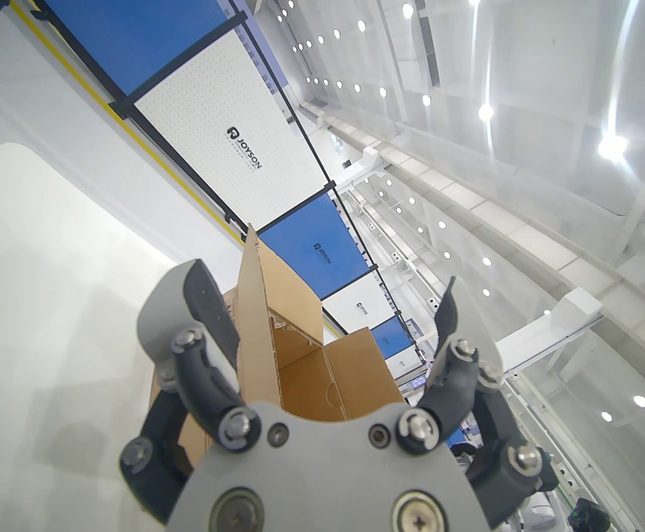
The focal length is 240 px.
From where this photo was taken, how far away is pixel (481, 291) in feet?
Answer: 31.6 feet
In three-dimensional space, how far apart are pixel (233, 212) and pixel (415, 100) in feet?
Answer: 32.5 feet
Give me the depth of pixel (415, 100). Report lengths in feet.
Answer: 30.1 feet
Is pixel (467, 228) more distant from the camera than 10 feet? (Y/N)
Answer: Y
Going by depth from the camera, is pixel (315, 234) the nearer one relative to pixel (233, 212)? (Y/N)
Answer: N
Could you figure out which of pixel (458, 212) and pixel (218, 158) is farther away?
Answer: pixel (458, 212)
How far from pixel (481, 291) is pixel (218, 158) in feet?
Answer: 34.7 feet
